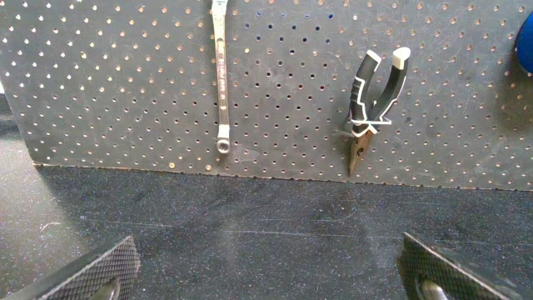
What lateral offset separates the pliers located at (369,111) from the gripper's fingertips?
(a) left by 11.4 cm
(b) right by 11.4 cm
(b) right by 11.4 cm
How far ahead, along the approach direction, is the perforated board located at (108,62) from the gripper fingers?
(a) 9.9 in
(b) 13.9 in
(a) 9.9 in
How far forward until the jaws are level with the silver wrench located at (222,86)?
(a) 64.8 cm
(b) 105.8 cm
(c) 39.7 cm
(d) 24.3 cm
(d) 24.3 cm
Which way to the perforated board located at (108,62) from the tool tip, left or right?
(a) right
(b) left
(b) left
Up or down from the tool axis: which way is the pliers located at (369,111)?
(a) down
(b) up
(a) down
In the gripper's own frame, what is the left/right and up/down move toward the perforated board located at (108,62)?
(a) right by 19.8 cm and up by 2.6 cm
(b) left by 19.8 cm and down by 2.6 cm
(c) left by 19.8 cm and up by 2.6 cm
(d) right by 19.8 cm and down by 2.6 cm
(c) left by 19.8 cm and up by 2.6 cm
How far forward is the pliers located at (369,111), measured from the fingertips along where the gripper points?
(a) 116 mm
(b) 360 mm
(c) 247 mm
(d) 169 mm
(c) 247 mm
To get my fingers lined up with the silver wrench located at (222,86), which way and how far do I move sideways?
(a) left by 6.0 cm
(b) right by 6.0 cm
(a) left by 6.0 cm
